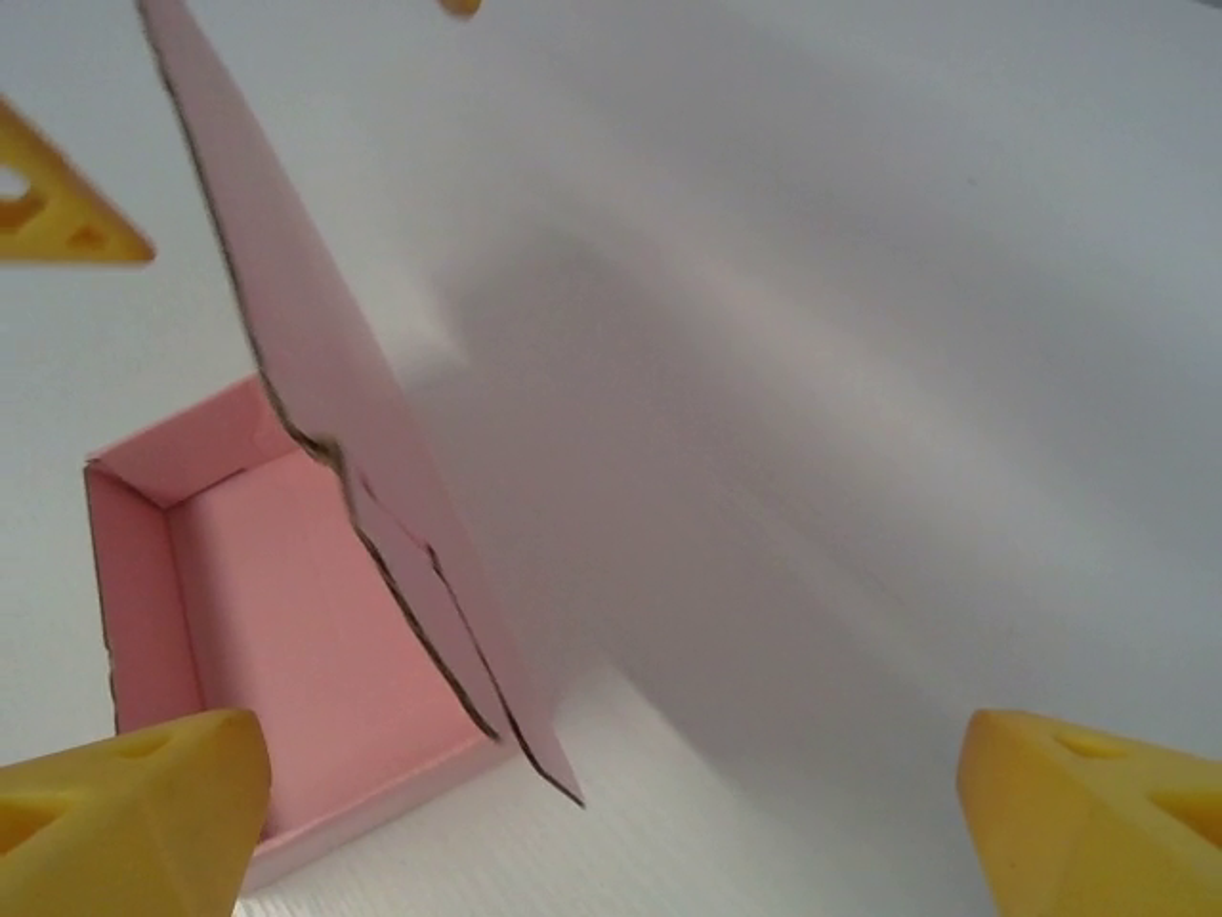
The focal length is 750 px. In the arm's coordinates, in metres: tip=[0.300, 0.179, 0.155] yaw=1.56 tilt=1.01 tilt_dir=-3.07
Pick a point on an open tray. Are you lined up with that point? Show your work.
Open tray: pixel (289, 595)
Where the gripper would land if lowered straight down: (688, 832)
Offset right in the picture ≈ -0.133 m
Offset up in the picture ≈ 0.075 m
Picture right, in the arm's axes = (cos(yaw), sin(yaw)) = (cos(1.56), sin(1.56)) = (0.011, 1.000)
Picture up, in the arm's axes = (-sin(yaw), cos(yaw)) = (-1.000, 0.011)
Move = offset right × picture right + offset up × picture up = -0.133 × (0.011, 1.000) + 0.075 × (-1.000, 0.011) = (-0.076, -0.132) m
New position = tip + move = (0.300, 0.179) + (-0.076, -0.132) = (0.224, 0.047) m
Distance to move = √((-0.076)² + (-0.132)²) = 0.152 m
Lined up (within 0.02 m)? 0.152 ≥ 0.02, so no
